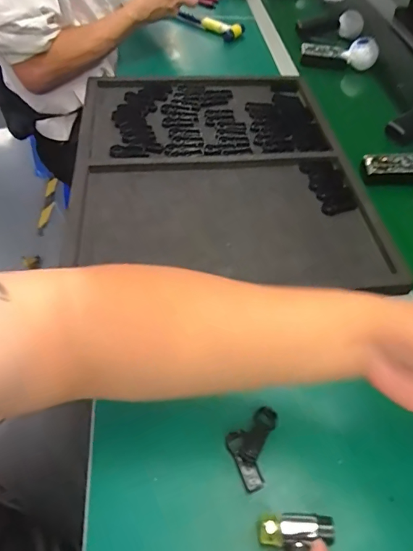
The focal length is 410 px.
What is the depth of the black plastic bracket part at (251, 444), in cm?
39.3
